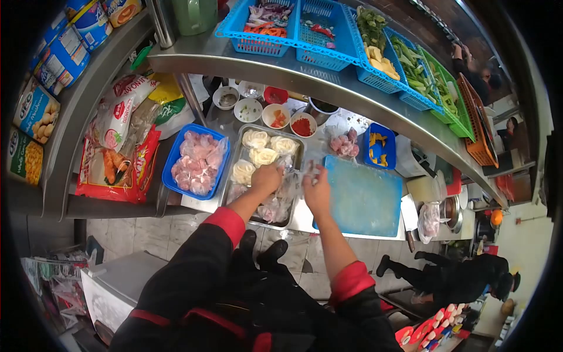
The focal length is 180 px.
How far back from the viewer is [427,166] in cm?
59.9

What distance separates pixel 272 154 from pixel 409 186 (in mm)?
753

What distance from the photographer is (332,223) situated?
43.8 cm

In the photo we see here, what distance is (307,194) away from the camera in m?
0.495

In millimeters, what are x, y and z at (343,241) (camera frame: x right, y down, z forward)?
(150, 164, 419)

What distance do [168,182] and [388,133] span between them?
3.051ft

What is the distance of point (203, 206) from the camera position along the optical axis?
2.004 feet

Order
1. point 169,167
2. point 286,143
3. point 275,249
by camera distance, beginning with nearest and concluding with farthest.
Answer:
point 169,167, point 286,143, point 275,249

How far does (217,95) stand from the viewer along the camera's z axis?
64.5 centimetres

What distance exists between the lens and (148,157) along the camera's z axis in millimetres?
431

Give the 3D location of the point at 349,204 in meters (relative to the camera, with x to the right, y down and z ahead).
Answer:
(0.272, 0.113, 0.709)

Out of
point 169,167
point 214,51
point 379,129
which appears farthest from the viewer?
point 379,129

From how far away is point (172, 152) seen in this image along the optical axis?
0.449 meters

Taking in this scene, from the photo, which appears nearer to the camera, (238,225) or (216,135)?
(238,225)

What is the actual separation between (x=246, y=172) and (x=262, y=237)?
3.191 ft

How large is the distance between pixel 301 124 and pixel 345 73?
1.501 feet

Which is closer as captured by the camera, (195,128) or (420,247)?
(195,128)

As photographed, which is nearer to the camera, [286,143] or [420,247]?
[286,143]

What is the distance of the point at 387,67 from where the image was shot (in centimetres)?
23.1

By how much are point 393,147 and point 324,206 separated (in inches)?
22.07

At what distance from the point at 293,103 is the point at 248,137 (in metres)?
0.267

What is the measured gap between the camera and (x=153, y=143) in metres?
0.440

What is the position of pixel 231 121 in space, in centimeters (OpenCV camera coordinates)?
(-20.9, -22.3, 68.4)
